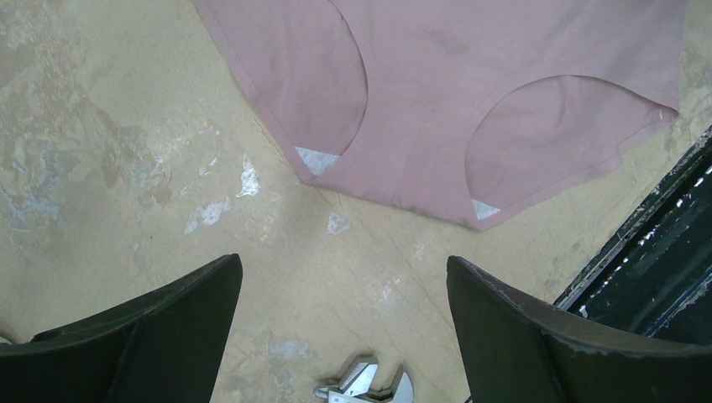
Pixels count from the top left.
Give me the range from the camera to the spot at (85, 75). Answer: 240 millimeters.
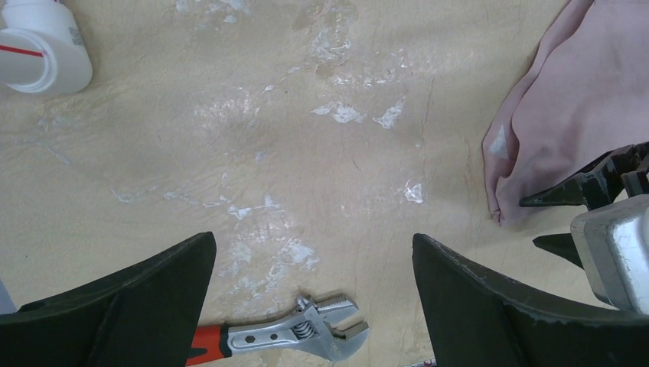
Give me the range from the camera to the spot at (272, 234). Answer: 275 millimeters.
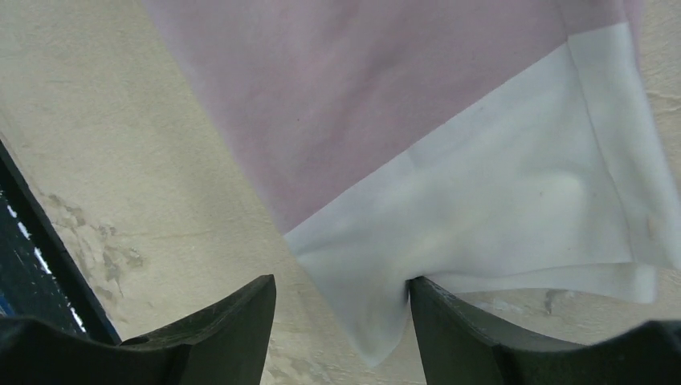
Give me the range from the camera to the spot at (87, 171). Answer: 198 millimeters.
